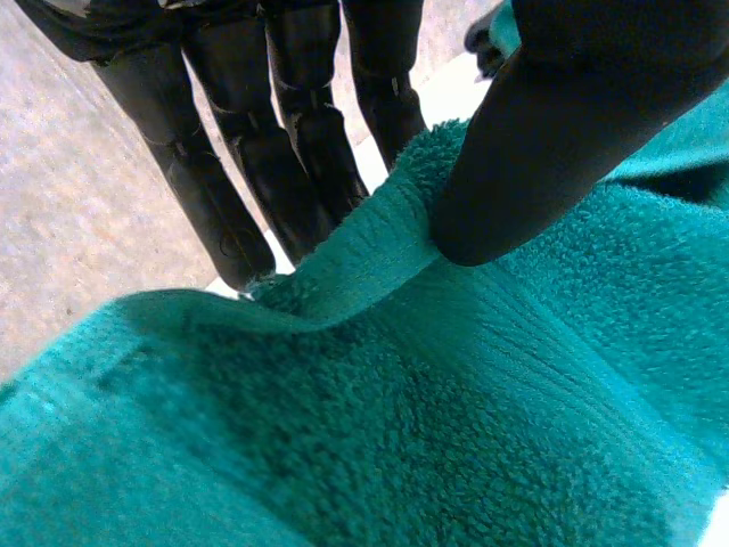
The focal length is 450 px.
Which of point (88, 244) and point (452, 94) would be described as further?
point (452, 94)

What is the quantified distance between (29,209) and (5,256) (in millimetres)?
62

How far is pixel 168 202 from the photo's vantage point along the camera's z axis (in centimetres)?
62.7

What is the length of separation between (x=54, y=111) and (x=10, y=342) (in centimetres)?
28.4

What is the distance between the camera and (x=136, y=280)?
60.7 centimetres

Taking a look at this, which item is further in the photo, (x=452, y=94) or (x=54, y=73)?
(x=452, y=94)

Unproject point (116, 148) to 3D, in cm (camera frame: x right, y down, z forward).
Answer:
(-32.7, -16.9, 58.4)

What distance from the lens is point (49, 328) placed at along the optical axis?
0.55 metres

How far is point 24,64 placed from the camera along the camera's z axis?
0.52 m

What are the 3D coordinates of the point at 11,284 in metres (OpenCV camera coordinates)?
(-0.419, 0.008, 0.525)

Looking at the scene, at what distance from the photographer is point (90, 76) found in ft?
1.84

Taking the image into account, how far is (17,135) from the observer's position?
1.709 ft

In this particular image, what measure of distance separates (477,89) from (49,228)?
0.61 m

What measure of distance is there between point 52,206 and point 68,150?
0.07m

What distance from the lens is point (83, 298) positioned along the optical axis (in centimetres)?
57.1

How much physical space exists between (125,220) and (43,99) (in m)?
0.17

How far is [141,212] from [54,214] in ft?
0.33

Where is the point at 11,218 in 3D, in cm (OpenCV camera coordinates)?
(-41.6, -7.0, 52.2)

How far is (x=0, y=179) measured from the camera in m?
0.51

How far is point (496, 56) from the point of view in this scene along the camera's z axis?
2.079 ft
